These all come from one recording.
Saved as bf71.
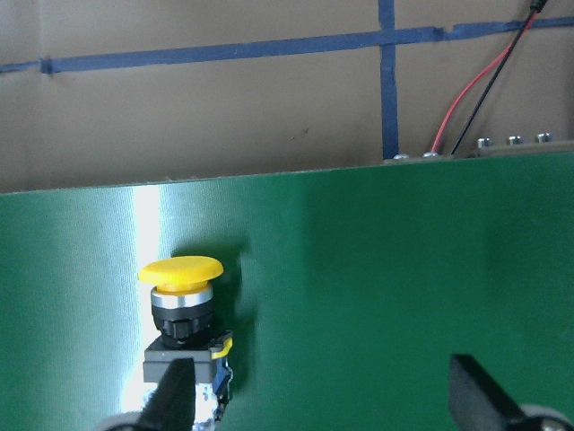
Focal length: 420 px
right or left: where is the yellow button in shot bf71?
left
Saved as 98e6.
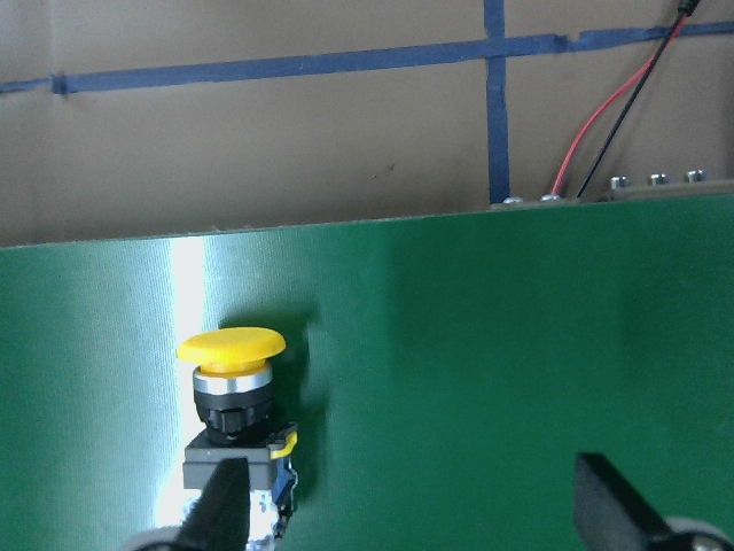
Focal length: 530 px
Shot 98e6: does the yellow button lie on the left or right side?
left
